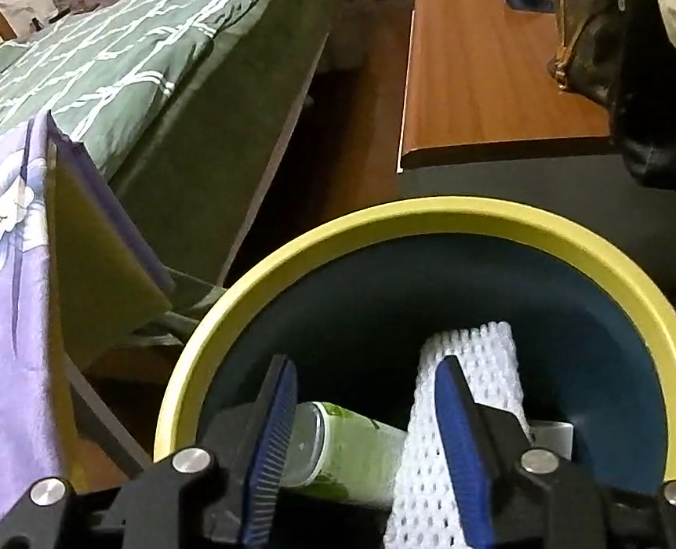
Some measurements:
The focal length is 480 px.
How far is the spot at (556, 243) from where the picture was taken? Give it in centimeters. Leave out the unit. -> 21.6
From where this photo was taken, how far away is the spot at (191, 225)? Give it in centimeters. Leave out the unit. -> 87.4
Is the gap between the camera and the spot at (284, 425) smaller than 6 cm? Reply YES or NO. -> NO
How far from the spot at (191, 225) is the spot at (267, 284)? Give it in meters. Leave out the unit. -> 0.674
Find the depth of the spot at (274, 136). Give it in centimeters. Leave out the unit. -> 119.0
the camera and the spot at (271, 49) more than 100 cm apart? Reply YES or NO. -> YES
